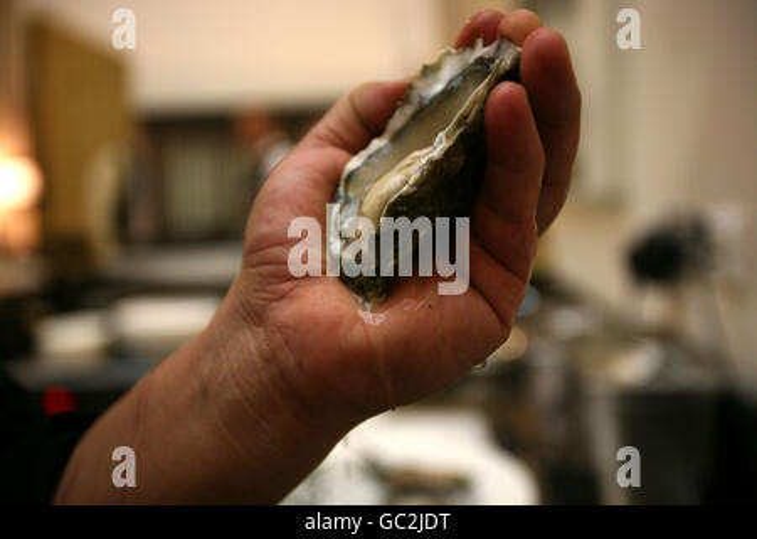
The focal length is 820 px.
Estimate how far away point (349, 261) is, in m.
0.28
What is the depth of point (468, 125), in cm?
25.6
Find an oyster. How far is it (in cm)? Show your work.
Position in the image: (424, 154)
Opposite edges: (344, 278), (502, 39)
Apparent span = sqrt((502 - 344)**2 + (278 - 39)**2) = 287 px
Actual span ~ 9.5 cm
Depth = focal length * actual span / apparent span = 820 * 9.5 / 287 = 27.1 cm
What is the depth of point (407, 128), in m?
0.29
